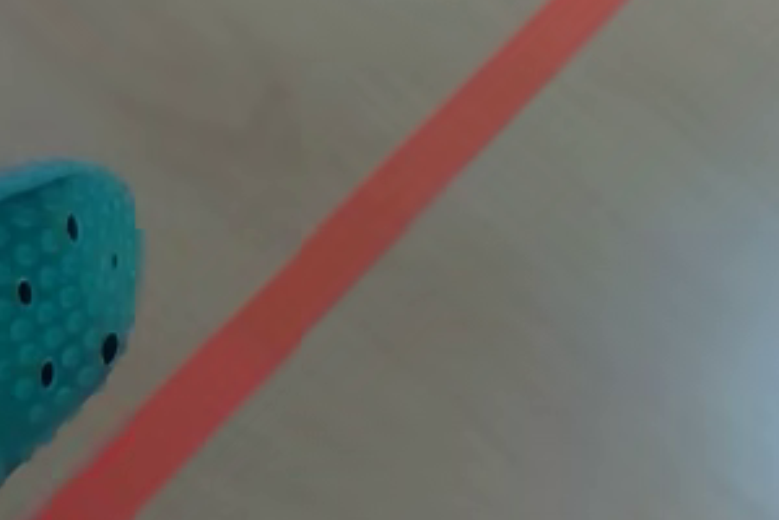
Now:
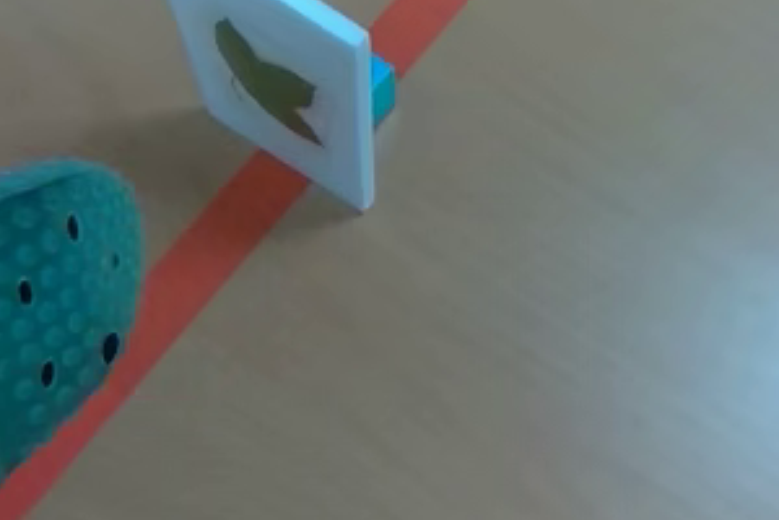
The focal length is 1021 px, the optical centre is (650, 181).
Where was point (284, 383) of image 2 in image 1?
[414, 379]
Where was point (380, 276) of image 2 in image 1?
[513, 281]
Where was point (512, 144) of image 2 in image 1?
[652, 158]
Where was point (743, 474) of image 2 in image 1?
out of view
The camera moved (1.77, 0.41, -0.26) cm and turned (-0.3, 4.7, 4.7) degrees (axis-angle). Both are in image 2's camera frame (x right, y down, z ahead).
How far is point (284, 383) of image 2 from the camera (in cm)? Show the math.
Match in image 1: (414, 379)
Lens distortion: small
Corrected for the turn = (414, 379) rotated by (0.3, -4.7, -4.7) degrees = (342, 400)
Parallax in x = 342 - 284 = 58 px
Pixels from centre = 342 - 650 = -308 px
Depth = (focal length * move right - pixels from centre * move ahead) / parallax = (1021 * 1.77 - (-308) * (-0.26)) / 58 = (1807.17 - 80.08) / 58 = 1727.09 / 58 = 29.8 cm
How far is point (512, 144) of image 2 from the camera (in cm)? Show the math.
Match in image 1: (652, 158)
Lens distortion: small
Corrected for the turn = (652, 158) rotated by (0.3, -4.7, -4.7) degrees = (566, 156)
Parallax in x = 566 - 512 = 54 px
Pixels from centre = 566 - 650 = -84 px
Depth = (focal length * move right - pixels from centre * move ahead) / parallax = (1021 * 1.77 - (-84) * (-0.26)) / 54 = (1807.17 - 21.84) / 54 = 1785.33 / 54 = 33.1 cm
